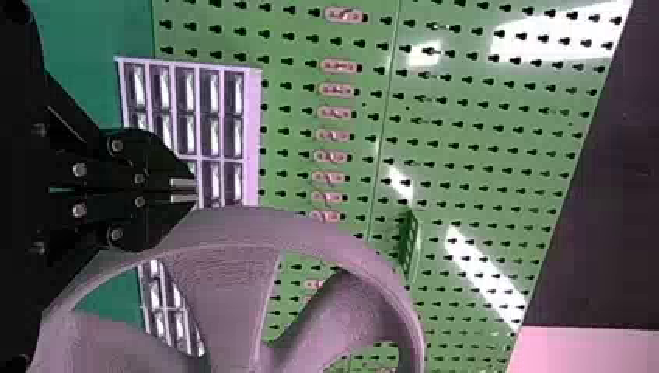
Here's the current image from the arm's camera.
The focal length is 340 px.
1. Find which of point <495, 78> and the wheel at <233, 226> lies farther from the camera.
Point <495, 78> is the farther one.
